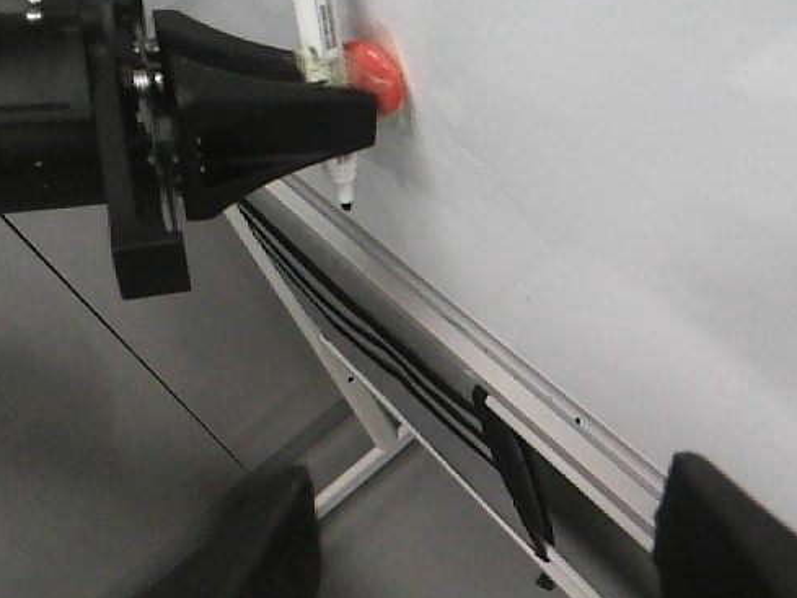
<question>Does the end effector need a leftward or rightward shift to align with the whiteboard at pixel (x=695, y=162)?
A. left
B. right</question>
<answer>B. right</answer>
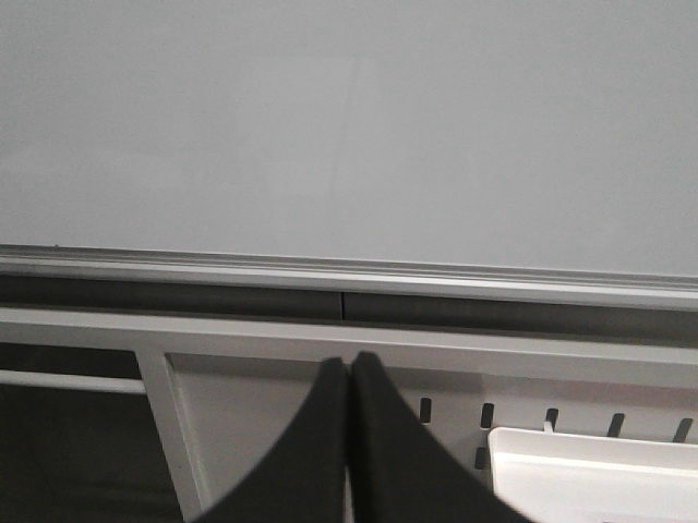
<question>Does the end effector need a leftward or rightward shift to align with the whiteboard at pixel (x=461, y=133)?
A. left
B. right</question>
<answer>B. right</answer>
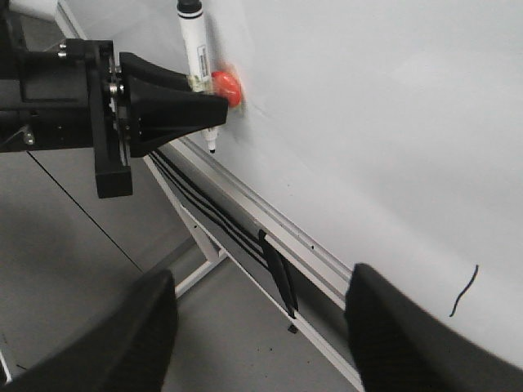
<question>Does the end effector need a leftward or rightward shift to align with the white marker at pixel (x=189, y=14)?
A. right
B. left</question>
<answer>B. left</answer>
